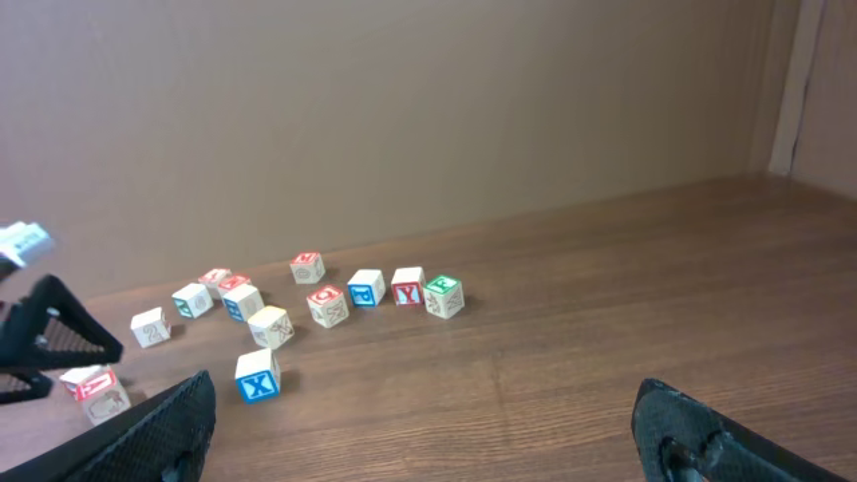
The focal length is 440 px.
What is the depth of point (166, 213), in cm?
59.5
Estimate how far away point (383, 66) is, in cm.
53.8
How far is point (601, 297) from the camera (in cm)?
42.5
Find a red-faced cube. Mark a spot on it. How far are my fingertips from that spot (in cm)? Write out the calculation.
Where the fingertips would meet: at (423, 399), depth ≈ 9.5 cm
Red-faced cube: at (409, 279), depth ≈ 46.3 cm
Forward = object depth - fingertip depth = 46.3 - 9.5 = 36.8 cm
Right of the fingertips ≈ -1.6 cm
Down from the fingertips ≈ 0.7 cm
Distance = sqrt(forward^2 + right^2 + down^2) = sqrt(36.8^2 + (-1.6)^2 + 0.7^2) = 36.8 cm
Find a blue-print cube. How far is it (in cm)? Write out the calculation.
Pixel: (257, 370)
Edge pixels: (250, 352), (265, 398)
Size in pixels = sqrt((265 - 250)^2 + (398 - 352)^2) = 48 px
True size ≈ 4.2 cm
Depth = focal length * true size / size in pixels = 440 * 4.2 / 48 = 38.5 cm
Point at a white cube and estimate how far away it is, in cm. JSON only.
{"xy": [150, 327], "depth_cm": 47.9}
